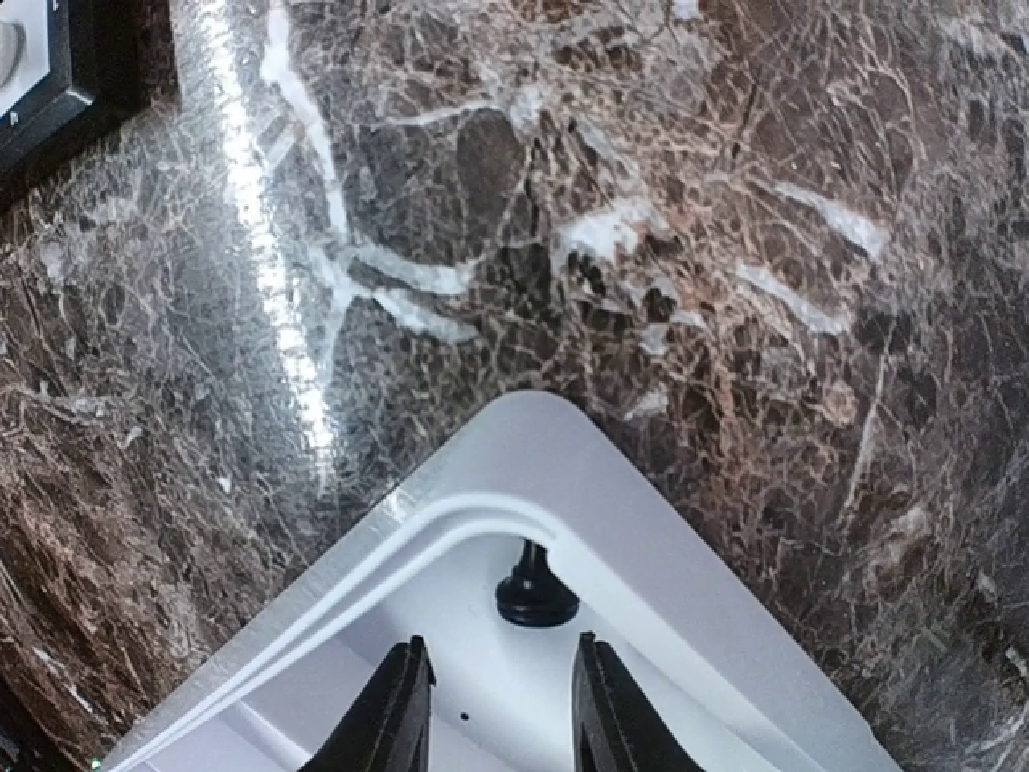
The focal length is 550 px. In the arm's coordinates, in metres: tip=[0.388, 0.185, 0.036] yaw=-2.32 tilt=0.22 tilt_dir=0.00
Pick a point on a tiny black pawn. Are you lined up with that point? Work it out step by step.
Tiny black pawn: pixel (534, 599)
Going straight down, the gripper lands at: (511, 621)
Gap right in the picture ≈ 0.004 m
Gap up in the picture ≈ 0.006 m
Picture right, in the arm's axes = (cos(yaw), sin(yaw)) = (cos(-2.32), sin(-2.32)) = (-0.681, -0.732)
Picture up, in the arm's axes = (-sin(yaw), cos(yaw)) = (0.732, -0.681)
Move = gap right × picture right + gap up × picture up = 0.004 × (-0.681, -0.732) + 0.006 × (0.732, -0.681) = (0.002, -0.007) m
Target = tip + move = (0.388, 0.185) + (0.002, -0.007) = (0.390, 0.178) m
Distance to move = √(0.002² + (-0.007)²) = 0.007 m
Lined up (within 0.02 m)? 0.007 < 0.02, so yes
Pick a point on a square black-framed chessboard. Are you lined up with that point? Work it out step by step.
Square black-framed chessboard: pixel (69, 68)
Going straight down, the gripper lands at: (511, 621)
Gap right in the picture ≈ -0.091 m
Gap up in the picture ≈ 0.118 m
Picture right, in the arm's axes = (cos(yaw), sin(yaw)) = (cos(-2.32), sin(-2.32)) = (-0.681, -0.732)
Picture up, in the arm's axes = (-sin(yaw), cos(yaw)) = (0.732, -0.681)
Move = gap right × picture right + gap up × picture up = -0.091 × (-0.681, -0.732) + 0.118 × (0.732, -0.681) = (0.148, -0.014) m
Target = tip + move = (0.388, 0.185) + (0.148, -0.014) = (0.536, 0.171) m
Distance to move = √(0.148² + (-0.014)²) = 0.149 m
Lined up (within 0.02 m)? 0.149 ≥ 0.02, so no
